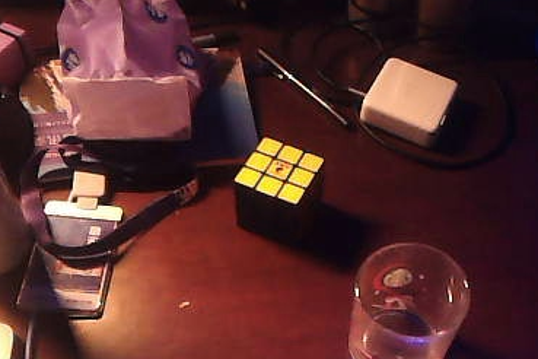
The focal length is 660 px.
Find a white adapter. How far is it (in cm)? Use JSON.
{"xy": [408, 99], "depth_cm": 64.7}
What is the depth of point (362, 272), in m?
0.453
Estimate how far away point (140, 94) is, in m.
0.548
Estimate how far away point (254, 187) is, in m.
0.528
